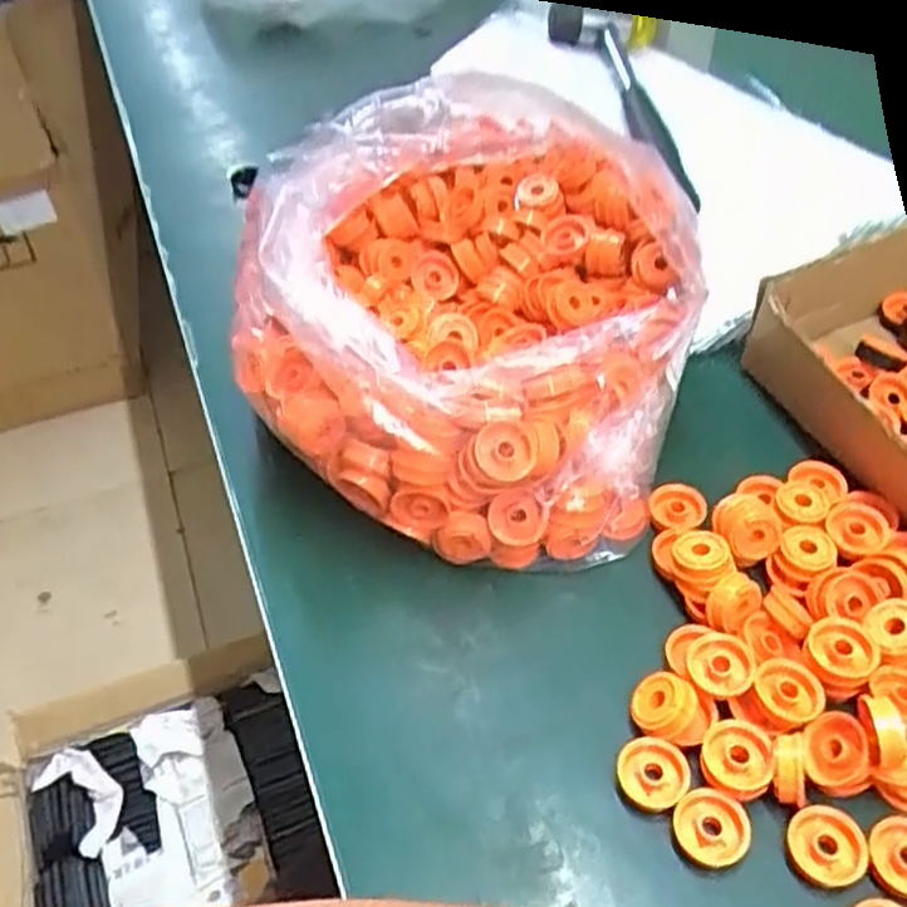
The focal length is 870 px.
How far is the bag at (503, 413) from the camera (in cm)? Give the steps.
Opposite edges: (460, 73), (460, 566)
Real size ≈ 23.3 cm
Size in pixels = 566 - 73 = 493 px
Distance from the camera = focal length · real size / size in pixels = 870 · 23.3 / 493 = 41.1 cm
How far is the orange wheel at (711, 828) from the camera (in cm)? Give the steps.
Opposite edges: (711, 788), (711, 870)
Real size ≈ 2.9 cm
Size in pixels = 870 - 788 = 82 px
Distance from the camera = focal length · real size / size in pixels = 870 · 2.9 / 82 = 30.8 cm
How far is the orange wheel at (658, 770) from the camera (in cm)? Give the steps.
Opposite edges: (653, 737), (653, 813)
Real size ≈ 2.8 cm
Size in pixels = 813 - 737 = 76 px
Distance from the camera = focal length · real size / size in pixels = 870 · 2.8 / 76 = 32.1 cm
